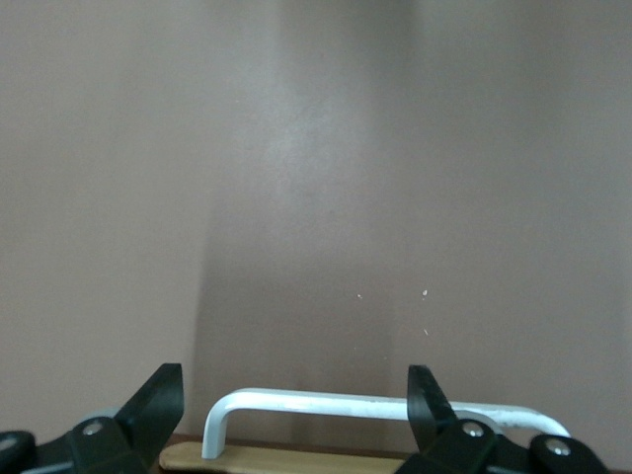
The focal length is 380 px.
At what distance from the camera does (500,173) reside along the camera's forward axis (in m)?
0.33

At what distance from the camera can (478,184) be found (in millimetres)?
329

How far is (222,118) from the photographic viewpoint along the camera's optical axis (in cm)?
35.5

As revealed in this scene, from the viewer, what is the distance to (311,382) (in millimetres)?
323

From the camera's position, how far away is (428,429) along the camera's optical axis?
0.12m

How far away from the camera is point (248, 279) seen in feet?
1.10

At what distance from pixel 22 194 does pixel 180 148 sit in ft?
0.53

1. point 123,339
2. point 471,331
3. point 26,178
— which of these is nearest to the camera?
point 471,331

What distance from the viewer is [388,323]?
32.3cm

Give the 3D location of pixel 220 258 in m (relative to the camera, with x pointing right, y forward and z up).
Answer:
(-0.088, 0.341, -0.015)

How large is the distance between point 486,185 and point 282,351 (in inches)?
8.89

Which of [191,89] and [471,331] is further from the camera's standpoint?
[191,89]

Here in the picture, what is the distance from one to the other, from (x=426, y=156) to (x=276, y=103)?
0.472 ft

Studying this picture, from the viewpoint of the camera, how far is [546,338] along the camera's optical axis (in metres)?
0.31

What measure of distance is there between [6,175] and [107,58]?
5.87 inches

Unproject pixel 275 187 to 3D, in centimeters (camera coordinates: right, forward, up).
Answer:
(-4.0, 34.4, 4.9)

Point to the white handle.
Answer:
(376, 405)

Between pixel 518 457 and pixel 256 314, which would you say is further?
pixel 256 314
